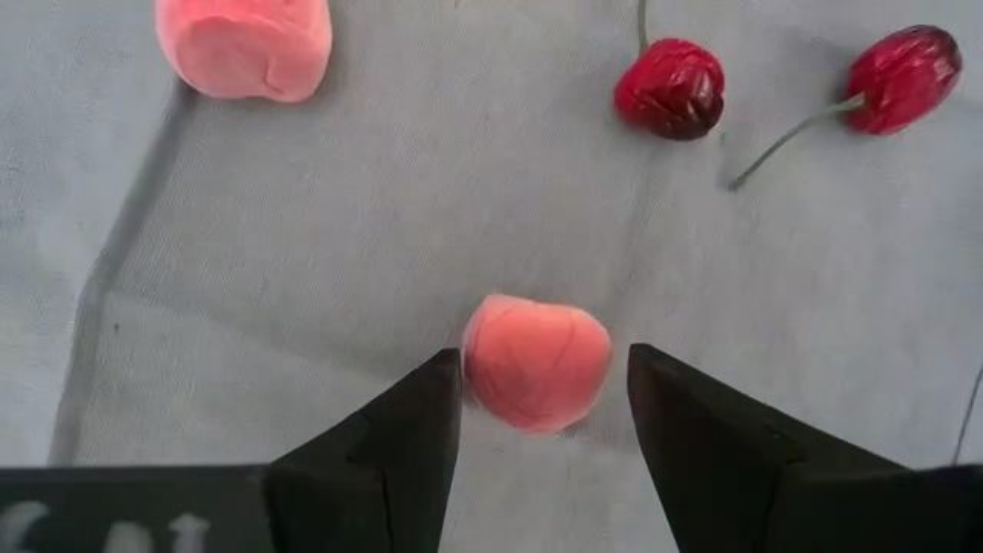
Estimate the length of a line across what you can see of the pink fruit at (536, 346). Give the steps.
Actual size ≈ 2.8 cm
Edges: (523, 428), (544, 302)
Size in the image = √((544 − 523)² + (428 − 302)²) = 128 px
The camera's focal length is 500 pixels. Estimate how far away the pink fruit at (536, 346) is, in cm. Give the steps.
Depth = focal length × actual size / size in the image = 500 × 2.8 / 128 = 10.9 cm
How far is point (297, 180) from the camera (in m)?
0.119
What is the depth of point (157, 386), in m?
0.119
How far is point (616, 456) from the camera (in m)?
0.129
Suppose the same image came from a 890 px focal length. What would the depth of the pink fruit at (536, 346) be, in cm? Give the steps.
Depth = focal length × actual size / size in the image = 890 × 2.8 / 128 = 19.5 cm
